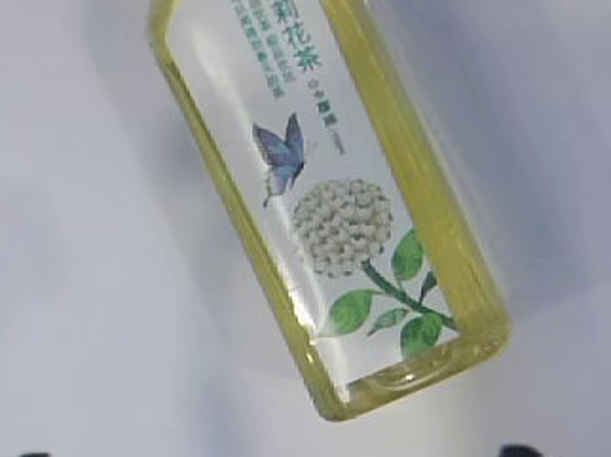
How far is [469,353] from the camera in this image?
0.243 m

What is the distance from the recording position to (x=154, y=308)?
317 millimetres

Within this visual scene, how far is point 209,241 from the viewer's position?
31.4cm

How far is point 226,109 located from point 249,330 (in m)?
0.090

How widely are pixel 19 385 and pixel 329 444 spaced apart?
111 millimetres

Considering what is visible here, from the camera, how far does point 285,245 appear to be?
0.816 ft

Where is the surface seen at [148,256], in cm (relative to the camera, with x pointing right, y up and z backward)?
(-5.4, -1.0, -31.7)

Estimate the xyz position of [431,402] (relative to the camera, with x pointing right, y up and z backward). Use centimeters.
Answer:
(4.1, -5.7, -30.3)

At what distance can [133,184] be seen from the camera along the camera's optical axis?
31.8 centimetres

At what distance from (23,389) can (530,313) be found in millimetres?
175

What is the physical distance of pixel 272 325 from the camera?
31.1cm

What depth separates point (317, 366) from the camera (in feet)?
0.820

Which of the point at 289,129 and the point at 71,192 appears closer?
the point at 289,129

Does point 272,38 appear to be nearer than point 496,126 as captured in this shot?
Yes

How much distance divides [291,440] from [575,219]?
0.117 m

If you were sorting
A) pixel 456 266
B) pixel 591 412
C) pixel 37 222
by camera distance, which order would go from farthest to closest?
pixel 37 222 > pixel 591 412 > pixel 456 266

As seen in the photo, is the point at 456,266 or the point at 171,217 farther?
the point at 171,217

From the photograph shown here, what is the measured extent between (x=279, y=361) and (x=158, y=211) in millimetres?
66

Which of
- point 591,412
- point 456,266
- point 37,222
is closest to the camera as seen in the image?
point 456,266

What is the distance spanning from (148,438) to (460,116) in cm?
15.0

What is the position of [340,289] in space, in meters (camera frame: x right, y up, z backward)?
(0.009, -0.016, -0.245)

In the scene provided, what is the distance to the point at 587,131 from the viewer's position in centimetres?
29.7

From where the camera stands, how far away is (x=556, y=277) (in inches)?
11.74
